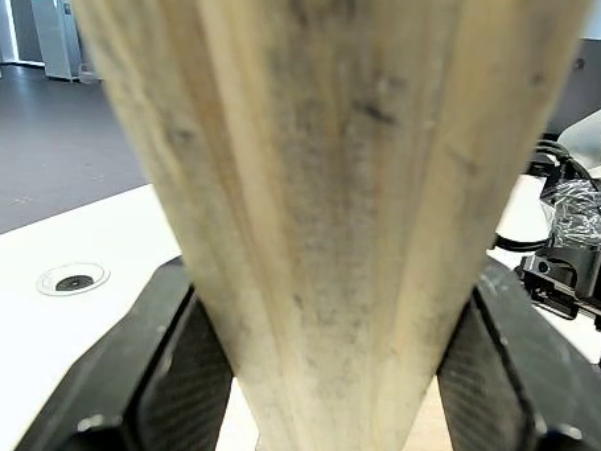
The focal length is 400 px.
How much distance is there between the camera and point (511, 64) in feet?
0.13

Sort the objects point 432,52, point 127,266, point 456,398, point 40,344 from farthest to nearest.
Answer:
point 127,266
point 40,344
point 456,398
point 432,52

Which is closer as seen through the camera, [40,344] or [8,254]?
[40,344]

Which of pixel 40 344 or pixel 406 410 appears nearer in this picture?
pixel 406 410

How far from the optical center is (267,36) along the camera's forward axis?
0.04 m

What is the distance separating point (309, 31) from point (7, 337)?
379 mm

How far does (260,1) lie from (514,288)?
0.06 m

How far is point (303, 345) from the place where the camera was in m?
0.07

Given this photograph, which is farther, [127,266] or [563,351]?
[127,266]

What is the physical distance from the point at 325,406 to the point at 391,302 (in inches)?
1.26

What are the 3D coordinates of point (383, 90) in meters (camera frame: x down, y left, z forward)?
(-0.014, -0.009, 0.041)

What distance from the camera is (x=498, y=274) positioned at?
6.7 centimetres

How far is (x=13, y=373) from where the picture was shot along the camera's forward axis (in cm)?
29.7

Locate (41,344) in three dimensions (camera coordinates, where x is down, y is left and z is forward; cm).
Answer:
(8.9, 19.2, 32.4)

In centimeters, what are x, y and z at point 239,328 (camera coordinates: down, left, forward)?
(1.7, 1.0, 6.8)

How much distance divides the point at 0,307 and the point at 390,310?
402 millimetres

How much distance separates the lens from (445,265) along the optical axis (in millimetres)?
55

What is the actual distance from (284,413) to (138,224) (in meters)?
0.47

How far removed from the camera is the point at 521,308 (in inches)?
2.36

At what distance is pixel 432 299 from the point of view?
59 millimetres

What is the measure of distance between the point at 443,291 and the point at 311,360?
2.6 cm

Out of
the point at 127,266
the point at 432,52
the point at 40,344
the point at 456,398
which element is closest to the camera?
the point at 432,52

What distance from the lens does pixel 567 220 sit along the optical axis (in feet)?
0.73
